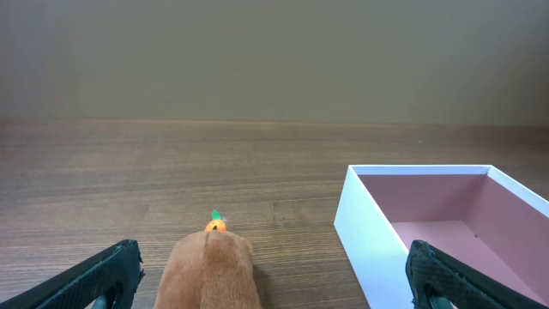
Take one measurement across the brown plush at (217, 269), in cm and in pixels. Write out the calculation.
Real size ≈ 6.4 cm
Opposite edges: (164, 269), (252, 269)
Apparent size = 252 - 164 = 88 px
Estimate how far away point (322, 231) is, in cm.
34.8
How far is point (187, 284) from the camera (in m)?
0.18
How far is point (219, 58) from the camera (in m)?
0.56
